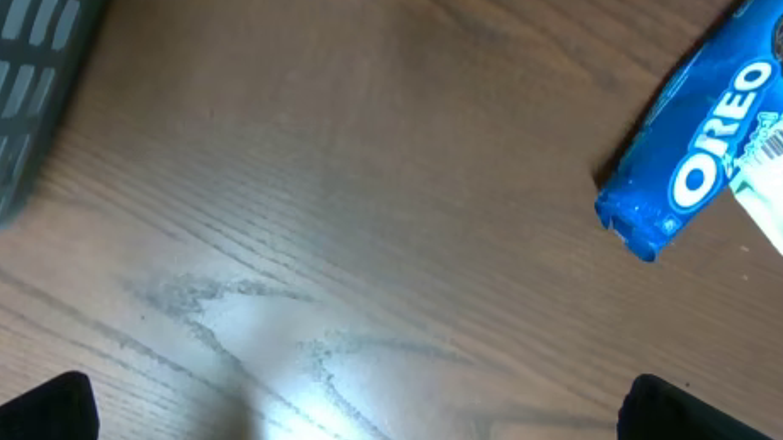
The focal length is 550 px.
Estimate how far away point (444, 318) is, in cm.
34.3
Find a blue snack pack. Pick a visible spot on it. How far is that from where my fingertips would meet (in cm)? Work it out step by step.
Where the fingertips would meet: at (348, 405), depth ≈ 9.5 cm
Blue snack pack: at (726, 97), depth ≈ 29.4 cm
Forward = object depth − fingertip depth = 29.4 − 9.5 = 19.9 cm
Right of the fingertips ≈ 20.1 cm
Down from the fingertips ≈ -9.4 cm
Distance = √(forward² + right² + down²) = √(19.9² + 20.1² + (-9.4)²) = 29.8 cm
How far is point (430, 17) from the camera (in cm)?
31.9
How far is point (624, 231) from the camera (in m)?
0.31
